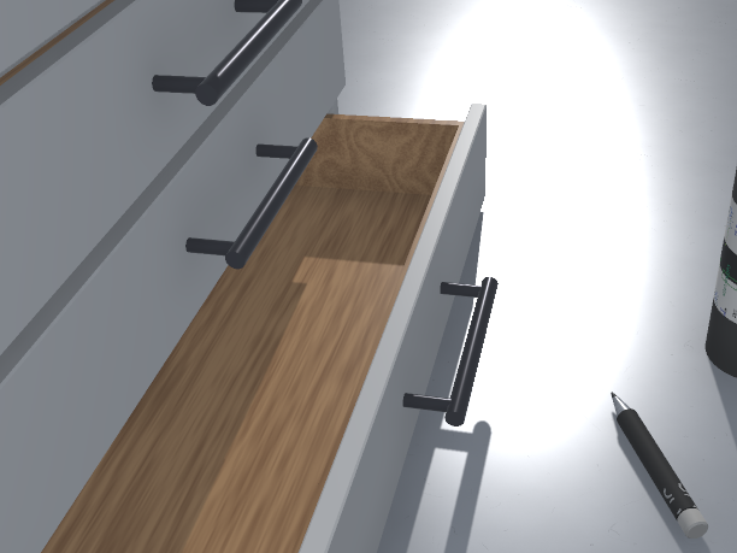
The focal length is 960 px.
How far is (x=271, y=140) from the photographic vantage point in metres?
0.612

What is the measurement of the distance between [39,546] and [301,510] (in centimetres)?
16.3

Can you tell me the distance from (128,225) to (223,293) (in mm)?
250

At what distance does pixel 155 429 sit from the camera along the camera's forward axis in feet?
1.907

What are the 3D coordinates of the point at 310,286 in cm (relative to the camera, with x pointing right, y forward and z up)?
(-4.2, 69.5, -0.7)

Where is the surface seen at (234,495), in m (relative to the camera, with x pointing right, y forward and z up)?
(-0.075, 0.533, -0.122)

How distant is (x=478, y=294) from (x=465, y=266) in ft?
0.390

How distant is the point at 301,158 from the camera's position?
56.9 centimetres

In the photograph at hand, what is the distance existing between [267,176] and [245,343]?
116 millimetres

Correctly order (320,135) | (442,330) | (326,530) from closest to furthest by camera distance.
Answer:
(326,530)
(442,330)
(320,135)

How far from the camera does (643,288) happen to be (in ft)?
2.240

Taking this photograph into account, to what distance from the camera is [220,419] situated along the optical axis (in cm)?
58.5

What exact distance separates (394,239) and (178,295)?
10.66 inches

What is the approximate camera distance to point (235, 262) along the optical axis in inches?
19.34

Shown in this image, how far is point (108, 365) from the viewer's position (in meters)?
0.435

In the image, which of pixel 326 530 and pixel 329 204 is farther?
pixel 329 204

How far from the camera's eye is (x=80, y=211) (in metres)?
0.399

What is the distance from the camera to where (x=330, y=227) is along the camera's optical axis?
760 millimetres

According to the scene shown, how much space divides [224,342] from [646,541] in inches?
11.75

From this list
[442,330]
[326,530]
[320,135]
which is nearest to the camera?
[326,530]

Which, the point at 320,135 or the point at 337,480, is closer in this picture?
the point at 337,480

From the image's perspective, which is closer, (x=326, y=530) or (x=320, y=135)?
(x=326, y=530)

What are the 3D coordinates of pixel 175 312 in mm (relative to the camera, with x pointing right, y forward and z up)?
(-100, 497, -19)
